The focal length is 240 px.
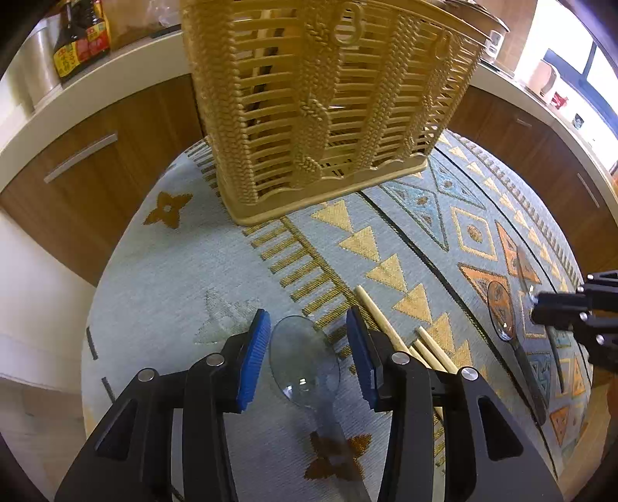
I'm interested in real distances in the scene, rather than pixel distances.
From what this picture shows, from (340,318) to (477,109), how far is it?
0.526 m

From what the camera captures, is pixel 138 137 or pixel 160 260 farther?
pixel 138 137

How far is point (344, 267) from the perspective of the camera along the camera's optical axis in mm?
146

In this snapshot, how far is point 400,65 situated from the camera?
0.083 metres

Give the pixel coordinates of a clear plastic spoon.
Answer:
(304, 366)

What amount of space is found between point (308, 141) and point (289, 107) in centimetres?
2.6

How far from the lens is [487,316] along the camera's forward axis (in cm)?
13.7

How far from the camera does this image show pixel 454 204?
18.0cm

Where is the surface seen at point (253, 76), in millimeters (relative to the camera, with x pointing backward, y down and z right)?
(-70, -69, -21)

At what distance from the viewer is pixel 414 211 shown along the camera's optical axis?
0.171 metres

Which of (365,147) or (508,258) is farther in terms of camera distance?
(508,258)

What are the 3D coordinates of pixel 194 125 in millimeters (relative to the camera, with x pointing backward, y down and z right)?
(-224, -153, -134)

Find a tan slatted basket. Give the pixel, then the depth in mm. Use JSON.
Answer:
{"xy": [328, 96], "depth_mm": 91}

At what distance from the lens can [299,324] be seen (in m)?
0.129

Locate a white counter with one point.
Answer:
[96,89]

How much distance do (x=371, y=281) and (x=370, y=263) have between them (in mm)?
12

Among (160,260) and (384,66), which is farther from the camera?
(160,260)

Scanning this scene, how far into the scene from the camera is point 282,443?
0.098 metres

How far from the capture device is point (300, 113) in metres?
0.095

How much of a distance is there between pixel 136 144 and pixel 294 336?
0.280m
